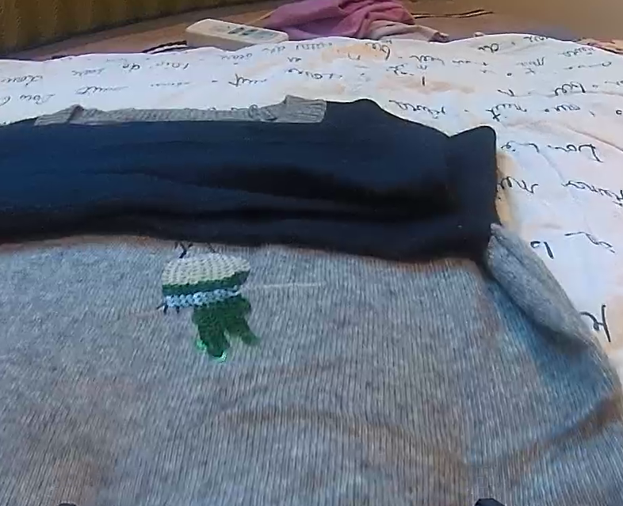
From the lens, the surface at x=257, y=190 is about 10.7in away.
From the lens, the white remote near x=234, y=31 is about 33.5in away.
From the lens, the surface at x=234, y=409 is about 6.4in away.
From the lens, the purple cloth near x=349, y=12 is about 33.7in away.
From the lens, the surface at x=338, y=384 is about 6.7in away.
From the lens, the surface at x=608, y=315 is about 7.9in away.
